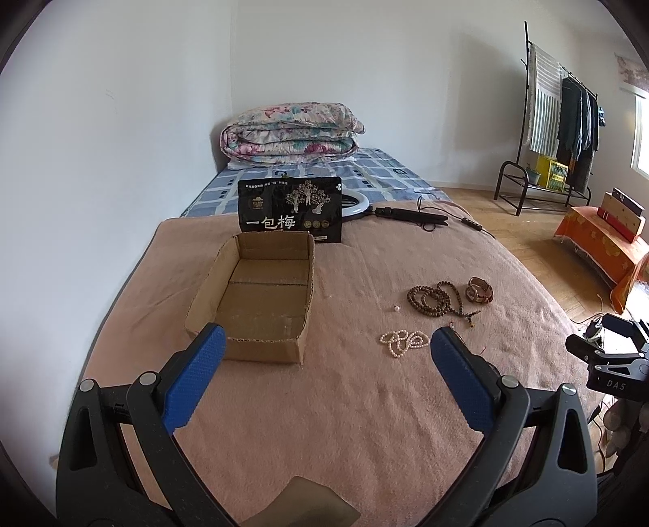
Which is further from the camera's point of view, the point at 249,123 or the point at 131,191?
the point at 249,123

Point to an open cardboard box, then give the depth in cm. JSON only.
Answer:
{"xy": [260, 300], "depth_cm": 42.1}

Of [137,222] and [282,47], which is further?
[282,47]

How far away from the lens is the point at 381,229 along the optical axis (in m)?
0.64

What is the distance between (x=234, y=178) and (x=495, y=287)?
1.11 metres

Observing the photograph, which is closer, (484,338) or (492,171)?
(484,338)

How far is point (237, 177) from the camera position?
1.11 meters

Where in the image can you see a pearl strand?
(404, 341)

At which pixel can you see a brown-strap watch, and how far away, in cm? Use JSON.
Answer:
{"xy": [480, 290], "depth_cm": 43.4}

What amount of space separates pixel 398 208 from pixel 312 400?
0.61 metres

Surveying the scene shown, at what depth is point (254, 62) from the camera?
125.4cm

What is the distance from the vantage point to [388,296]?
434 mm

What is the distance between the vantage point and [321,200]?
0.55m

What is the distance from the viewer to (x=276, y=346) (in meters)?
0.29

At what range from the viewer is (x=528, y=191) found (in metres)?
1.85

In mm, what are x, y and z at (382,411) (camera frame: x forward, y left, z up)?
(263, -71, -194)

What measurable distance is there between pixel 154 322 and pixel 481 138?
243.2 centimetres

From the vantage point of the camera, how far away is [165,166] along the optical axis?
2.157 ft

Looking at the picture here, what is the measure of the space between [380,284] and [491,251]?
1.141ft

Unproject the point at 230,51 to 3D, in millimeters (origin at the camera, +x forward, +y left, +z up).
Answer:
(1171, 642, 1378)

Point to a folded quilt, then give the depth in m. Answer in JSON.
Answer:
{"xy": [290, 134], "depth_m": 1.165}

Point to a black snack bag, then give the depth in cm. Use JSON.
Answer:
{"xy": [290, 211], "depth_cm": 55.4}
